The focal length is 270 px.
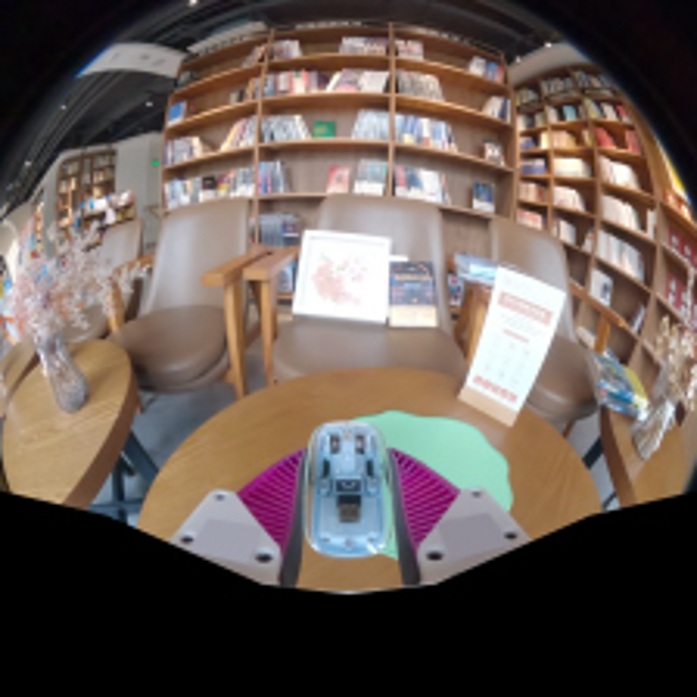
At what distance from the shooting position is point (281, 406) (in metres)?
0.382

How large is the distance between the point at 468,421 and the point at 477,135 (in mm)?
2184

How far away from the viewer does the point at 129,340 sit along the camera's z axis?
667mm

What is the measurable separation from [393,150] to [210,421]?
1774mm

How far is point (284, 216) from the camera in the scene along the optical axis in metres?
1.656

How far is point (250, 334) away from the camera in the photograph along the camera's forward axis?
1.016 meters

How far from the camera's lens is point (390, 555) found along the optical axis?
204 millimetres

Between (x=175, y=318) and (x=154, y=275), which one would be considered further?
(x=154, y=275)

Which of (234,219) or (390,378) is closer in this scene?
(390,378)

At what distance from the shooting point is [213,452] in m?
0.297

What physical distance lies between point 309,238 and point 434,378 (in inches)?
24.84

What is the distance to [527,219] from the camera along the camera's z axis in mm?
2592

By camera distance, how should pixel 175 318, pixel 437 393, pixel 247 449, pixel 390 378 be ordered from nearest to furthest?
pixel 247 449, pixel 437 393, pixel 390 378, pixel 175 318

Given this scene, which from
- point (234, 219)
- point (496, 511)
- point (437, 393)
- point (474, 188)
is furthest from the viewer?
point (474, 188)

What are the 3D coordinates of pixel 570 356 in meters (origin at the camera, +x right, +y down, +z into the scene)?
(0.814, 0.032, 0.744)

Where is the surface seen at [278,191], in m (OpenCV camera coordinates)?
(-0.476, -1.056, 1.583)

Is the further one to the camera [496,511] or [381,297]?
[381,297]

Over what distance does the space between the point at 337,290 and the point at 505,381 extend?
0.610 m

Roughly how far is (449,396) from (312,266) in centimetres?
62.5

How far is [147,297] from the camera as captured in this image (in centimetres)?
90.4

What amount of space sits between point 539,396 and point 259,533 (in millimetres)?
760

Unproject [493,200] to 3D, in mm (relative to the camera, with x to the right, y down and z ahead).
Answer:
(1052, -1070, 1564)

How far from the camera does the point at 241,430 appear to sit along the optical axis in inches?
13.19
